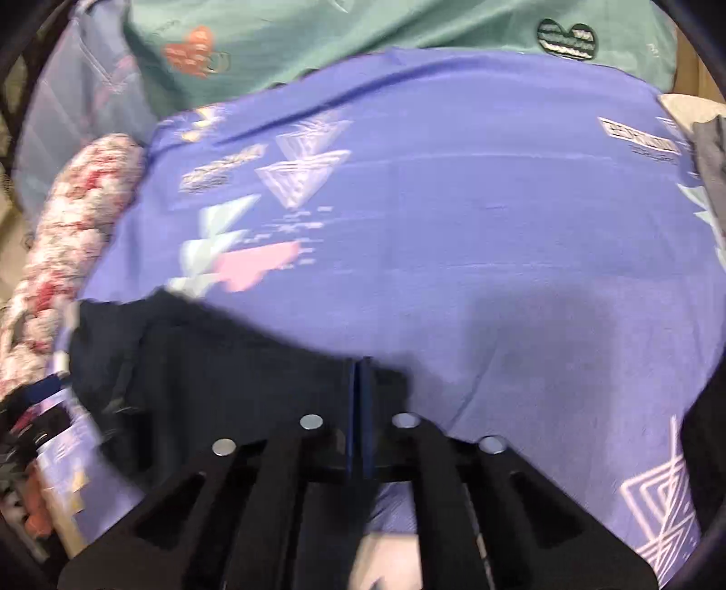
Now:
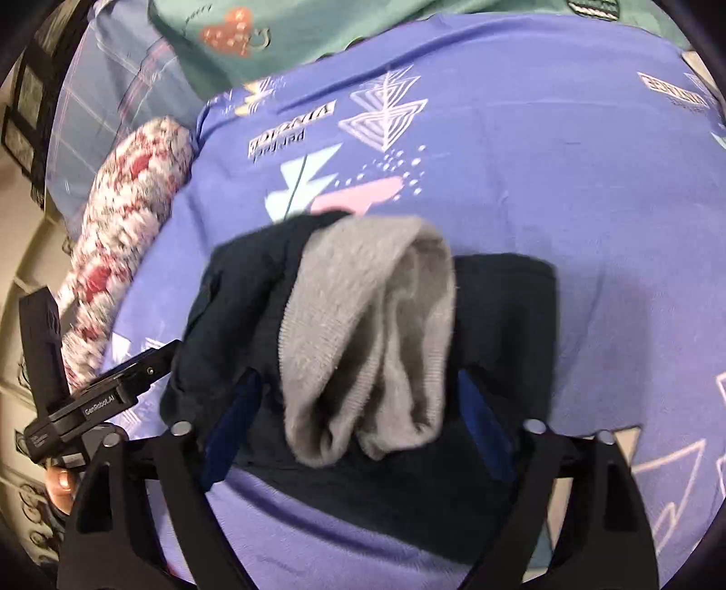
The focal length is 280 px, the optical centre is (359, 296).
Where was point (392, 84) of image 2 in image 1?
[323, 128]
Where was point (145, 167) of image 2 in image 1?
[97, 184]
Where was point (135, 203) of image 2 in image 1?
[84, 221]
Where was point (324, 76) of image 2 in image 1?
[267, 109]
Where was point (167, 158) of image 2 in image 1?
[119, 176]
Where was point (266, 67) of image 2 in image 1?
[220, 91]
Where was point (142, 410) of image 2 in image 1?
[77, 434]
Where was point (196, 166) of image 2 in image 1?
[143, 188]
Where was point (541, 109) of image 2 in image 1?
[467, 164]
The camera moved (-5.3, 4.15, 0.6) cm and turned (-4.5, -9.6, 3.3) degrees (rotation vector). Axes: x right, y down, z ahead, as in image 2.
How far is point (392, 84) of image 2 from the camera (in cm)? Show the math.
Same point in image 1: (323, 128)
Lens distortion: too large to triangulate
Depth: about 28.3 cm
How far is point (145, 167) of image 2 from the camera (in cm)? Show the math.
Same point in image 1: (97, 184)
Lens distortion: too large to triangulate
Depth: about 44.0 cm
